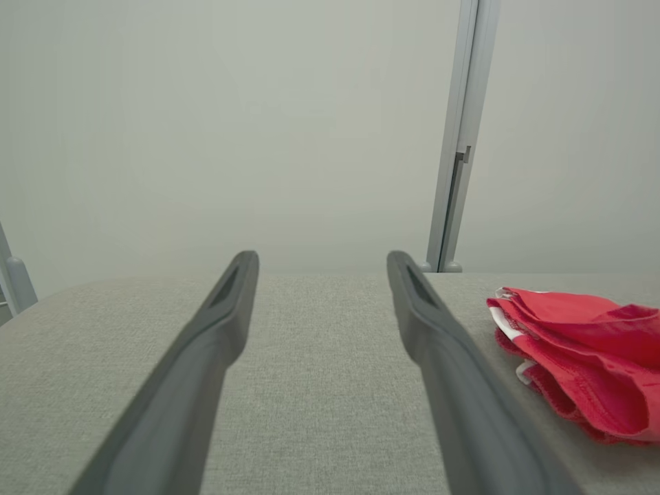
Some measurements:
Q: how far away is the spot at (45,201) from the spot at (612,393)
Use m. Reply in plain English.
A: Measured in 3D, the distance from the spot at (612,393) to the spot at (45,201) is 1.019 m.
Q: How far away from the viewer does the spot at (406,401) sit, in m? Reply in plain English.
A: Looking through the camera, the spot at (406,401) is about 0.270 m away.
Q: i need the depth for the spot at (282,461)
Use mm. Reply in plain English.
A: The depth of the spot at (282,461) is 229 mm.
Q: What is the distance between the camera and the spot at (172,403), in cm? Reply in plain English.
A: The spot at (172,403) sits 6.0 cm from the camera.
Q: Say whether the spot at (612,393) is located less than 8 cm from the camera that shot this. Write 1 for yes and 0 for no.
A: 0
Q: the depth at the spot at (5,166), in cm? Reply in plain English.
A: From the lens, the spot at (5,166) is about 72.7 cm away.
